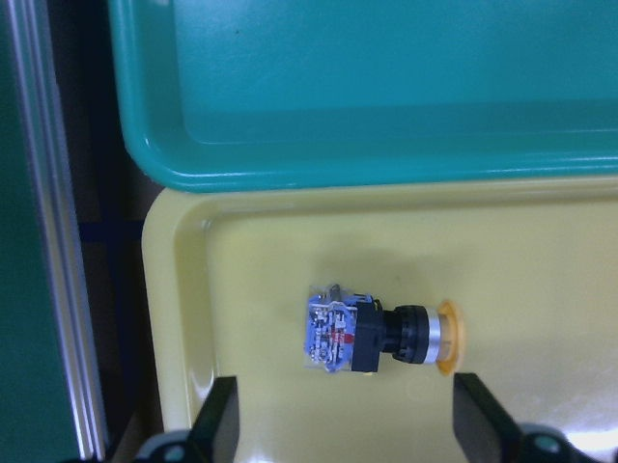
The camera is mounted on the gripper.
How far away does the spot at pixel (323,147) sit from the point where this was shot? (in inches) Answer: approximately 8.3 in
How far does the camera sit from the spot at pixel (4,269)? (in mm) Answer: approximately 159 mm
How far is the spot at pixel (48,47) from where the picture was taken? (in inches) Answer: approximately 6.4 in
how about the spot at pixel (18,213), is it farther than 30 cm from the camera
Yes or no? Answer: no
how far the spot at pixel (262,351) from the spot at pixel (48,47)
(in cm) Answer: approximately 17.1 cm
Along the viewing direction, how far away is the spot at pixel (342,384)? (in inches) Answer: approximately 10.0 in
